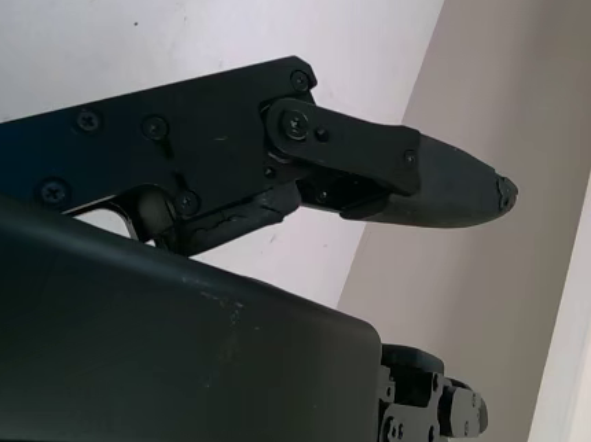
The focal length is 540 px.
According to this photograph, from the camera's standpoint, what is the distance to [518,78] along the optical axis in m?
1.005

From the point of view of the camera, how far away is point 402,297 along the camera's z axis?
979mm

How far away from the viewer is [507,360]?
0.883 m

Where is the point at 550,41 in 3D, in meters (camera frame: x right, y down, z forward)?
(0.495, -0.348, 0.993)

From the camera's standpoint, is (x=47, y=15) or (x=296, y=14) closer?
(x=47, y=15)

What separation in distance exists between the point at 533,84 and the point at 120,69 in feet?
2.939

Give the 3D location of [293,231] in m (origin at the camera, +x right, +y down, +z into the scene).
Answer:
(-0.001, 0.010, 0.567)

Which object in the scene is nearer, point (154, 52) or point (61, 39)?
point (61, 39)

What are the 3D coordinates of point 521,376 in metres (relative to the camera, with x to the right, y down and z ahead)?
(0.369, 0.255, 0.867)

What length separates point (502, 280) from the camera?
3.017 feet

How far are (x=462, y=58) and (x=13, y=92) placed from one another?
97.2cm

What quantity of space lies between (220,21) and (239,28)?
2.2 centimetres

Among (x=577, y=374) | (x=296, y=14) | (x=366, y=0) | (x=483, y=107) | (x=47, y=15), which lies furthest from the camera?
(x=483, y=107)

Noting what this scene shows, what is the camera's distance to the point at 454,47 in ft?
3.533

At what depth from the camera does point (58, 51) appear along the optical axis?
0.894 feet

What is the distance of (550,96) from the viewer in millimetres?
968

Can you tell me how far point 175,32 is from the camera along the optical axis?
0.335 m

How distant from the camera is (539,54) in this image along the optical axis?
0.997 meters

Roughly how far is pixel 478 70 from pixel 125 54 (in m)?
0.894

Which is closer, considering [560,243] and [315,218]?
[315,218]

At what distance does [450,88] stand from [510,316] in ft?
1.513

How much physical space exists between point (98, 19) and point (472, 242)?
31.79 inches

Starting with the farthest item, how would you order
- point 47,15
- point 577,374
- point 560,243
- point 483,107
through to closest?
point 483,107 > point 560,243 > point 577,374 > point 47,15
